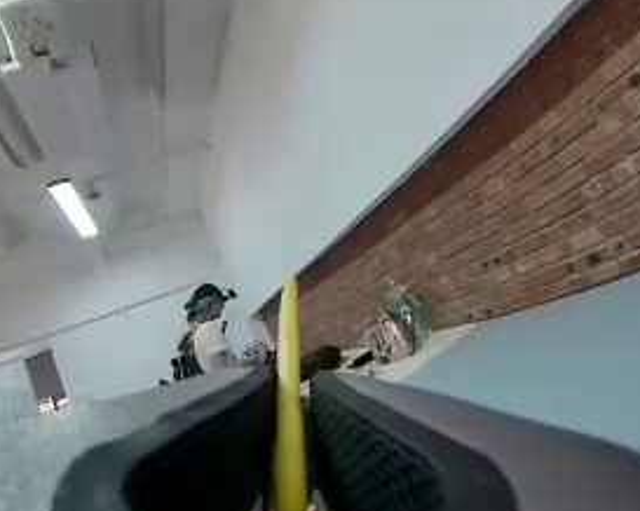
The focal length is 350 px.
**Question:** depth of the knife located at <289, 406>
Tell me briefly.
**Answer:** Somewhere near 0.11m.

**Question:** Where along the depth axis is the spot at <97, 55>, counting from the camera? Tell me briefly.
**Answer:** Depth: 1.91m.

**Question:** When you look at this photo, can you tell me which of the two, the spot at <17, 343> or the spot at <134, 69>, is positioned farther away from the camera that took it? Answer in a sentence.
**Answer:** I think the spot at <17, 343>.

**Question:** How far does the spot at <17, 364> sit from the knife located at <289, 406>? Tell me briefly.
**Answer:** About 5.55m, straight-line.

